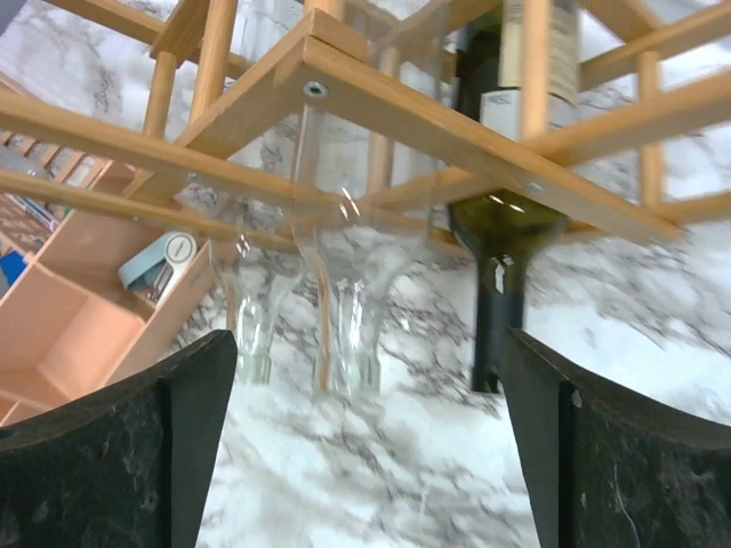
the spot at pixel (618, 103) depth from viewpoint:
367 mm.
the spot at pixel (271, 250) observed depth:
315 mm.
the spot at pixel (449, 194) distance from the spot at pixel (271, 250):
126 mm.
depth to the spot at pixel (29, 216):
401 mm.
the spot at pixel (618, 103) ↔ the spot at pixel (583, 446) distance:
359 mm.
